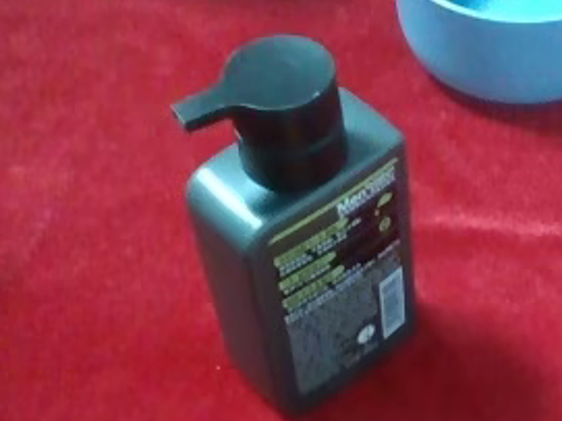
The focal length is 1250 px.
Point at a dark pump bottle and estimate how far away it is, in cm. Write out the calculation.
Pixel: (299, 208)
Opposite edges: (197, 245), (407, 195)
Span in pixels = sqrt((407 - 197)^2 + (245 - 195)^2) = 216 px
Physical span ≈ 6.7 cm
Depth = focal length * physical span / span in pixels = 1250 * 6.7 / 216 = 38.8 cm
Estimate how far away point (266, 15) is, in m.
0.572
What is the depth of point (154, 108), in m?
0.534
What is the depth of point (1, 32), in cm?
56.5
